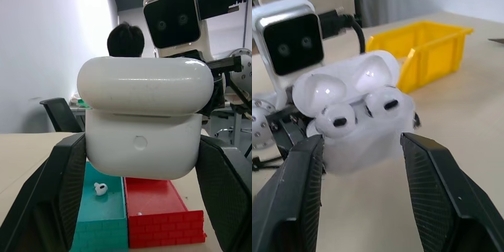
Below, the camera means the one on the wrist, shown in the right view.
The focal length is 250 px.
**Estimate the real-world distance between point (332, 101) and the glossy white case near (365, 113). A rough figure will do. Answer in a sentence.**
The glossy white case near (365, 113) lies at a distance from point (332, 101) of about 18 mm.

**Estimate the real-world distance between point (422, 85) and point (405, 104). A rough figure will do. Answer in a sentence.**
Point (405, 104) lies at a distance from point (422, 85) of about 348 mm.

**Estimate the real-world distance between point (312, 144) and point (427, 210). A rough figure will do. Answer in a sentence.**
Point (427, 210) lies at a distance from point (312, 144) of about 42 mm.

